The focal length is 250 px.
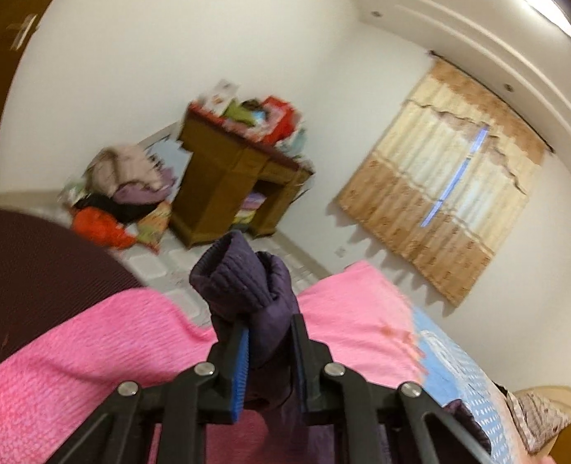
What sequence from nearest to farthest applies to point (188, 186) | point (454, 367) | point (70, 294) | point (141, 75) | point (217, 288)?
1. point (217, 288)
2. point (70, 294)
3. point (454, 367)
4. point (141, 75)
5. point (188, 186)

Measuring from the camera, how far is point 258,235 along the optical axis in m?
1.967

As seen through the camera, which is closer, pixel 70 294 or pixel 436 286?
pixel 70 294

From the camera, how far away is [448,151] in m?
1.656

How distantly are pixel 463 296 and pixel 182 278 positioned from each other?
199.2 cm

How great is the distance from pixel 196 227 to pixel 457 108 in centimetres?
216.3

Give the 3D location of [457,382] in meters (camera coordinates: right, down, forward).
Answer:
(0.612, 0.492, 0.620)

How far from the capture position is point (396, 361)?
0.509 metres

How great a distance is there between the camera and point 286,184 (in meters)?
1.841

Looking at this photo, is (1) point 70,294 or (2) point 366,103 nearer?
(1) point 70,294

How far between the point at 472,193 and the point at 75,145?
8.411ft

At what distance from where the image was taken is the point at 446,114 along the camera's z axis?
1.624 metres

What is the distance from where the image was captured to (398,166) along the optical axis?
1804 millimetres

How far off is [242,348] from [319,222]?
6.629ft

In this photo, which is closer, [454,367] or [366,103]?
[454,367]

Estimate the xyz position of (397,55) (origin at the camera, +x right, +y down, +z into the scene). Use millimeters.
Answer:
(1020, -1606, 1740)

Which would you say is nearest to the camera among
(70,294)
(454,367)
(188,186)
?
(70,294)

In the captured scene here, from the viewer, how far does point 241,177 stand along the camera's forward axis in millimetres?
1344

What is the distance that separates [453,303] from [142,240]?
2184mm

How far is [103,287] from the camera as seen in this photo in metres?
0.242

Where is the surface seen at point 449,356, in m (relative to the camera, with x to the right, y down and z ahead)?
(0.666, 0.467, 0.775)

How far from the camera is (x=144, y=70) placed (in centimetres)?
95.2

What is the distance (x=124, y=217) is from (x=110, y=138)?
431 mm
